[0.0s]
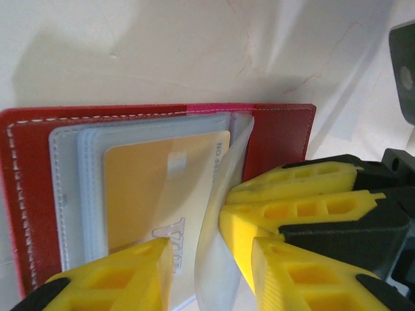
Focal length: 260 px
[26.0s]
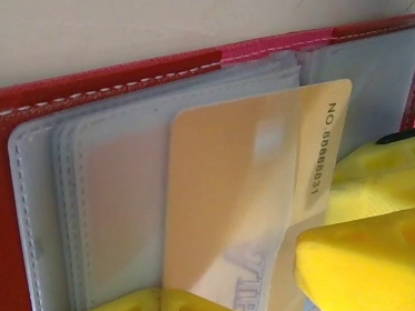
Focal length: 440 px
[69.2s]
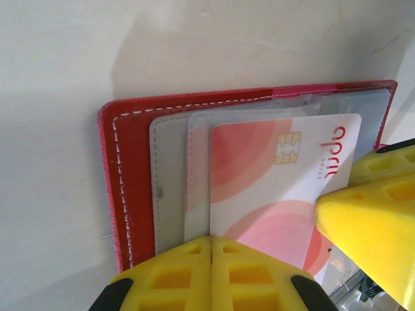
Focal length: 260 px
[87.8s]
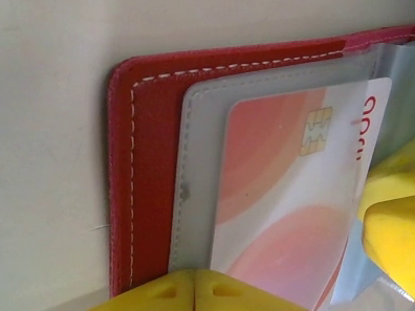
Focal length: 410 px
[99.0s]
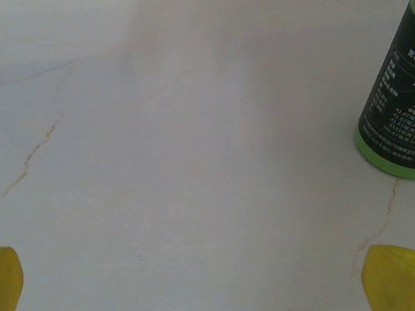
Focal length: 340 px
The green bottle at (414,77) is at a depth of 14.6 centimeters.
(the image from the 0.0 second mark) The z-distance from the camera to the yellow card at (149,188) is 8.8 centimeters.
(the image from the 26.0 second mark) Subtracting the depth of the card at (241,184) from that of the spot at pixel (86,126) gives -3.4 centimeters.
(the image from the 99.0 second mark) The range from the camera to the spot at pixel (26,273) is 15.9 centimeters.
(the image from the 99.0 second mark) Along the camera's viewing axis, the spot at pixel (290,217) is 17.4 centimeters out.
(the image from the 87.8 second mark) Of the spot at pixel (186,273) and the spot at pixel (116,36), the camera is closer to the spot at pixel (116,36).
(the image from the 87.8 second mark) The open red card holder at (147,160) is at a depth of 7.2 centimeters.
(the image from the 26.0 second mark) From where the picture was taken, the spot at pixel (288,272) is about 13.0 centimeters away.
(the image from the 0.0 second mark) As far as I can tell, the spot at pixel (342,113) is 21.3 centimeters from the camera.
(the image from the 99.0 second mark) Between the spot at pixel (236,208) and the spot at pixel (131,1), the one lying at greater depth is the spot at pixel (131,1).
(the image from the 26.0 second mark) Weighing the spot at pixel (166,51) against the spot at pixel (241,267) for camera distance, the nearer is the spot at pixel (166,51).
